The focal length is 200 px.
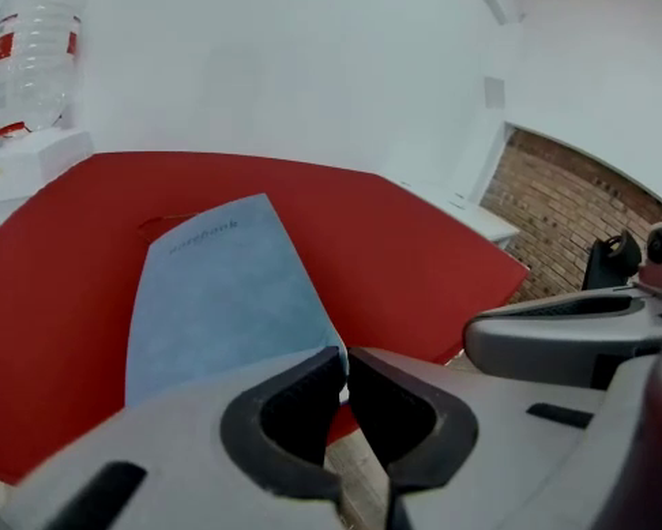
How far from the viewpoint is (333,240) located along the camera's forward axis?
31.9 centimetres

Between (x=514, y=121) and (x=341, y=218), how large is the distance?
1.615m

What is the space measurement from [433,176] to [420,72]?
2.090 ft

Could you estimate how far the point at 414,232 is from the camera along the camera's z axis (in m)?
0.447

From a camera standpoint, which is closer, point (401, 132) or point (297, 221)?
point (297, 221)

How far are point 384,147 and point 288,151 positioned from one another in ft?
1.577

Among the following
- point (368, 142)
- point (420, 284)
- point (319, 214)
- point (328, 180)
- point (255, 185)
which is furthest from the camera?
point (368, 142)

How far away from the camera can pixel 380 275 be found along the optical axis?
0.276m

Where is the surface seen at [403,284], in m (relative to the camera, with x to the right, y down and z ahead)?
(0.100, 0.027, 0.274)

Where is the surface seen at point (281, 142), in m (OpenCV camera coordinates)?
(-0.190, -0.455, 0.682)

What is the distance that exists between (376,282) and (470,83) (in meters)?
1.461

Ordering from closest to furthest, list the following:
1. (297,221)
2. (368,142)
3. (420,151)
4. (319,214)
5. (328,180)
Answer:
(297,221) < (319,214) < (328,180) < (368,142) < (420,151)

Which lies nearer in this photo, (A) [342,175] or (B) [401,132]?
(A) [342,175]

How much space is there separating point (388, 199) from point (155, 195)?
23.93 inches

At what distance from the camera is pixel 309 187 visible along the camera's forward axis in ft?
1.681

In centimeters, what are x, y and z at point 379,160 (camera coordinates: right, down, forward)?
(23.7, -51.8, 92.1)

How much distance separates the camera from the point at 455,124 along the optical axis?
0.965 meters

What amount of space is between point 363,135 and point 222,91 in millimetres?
585

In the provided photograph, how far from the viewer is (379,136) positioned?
2.742 ft

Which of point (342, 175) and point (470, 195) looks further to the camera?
point (470, 195)

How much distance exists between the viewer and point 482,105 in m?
0.950

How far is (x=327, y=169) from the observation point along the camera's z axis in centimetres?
76.1

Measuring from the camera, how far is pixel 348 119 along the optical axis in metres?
0.724
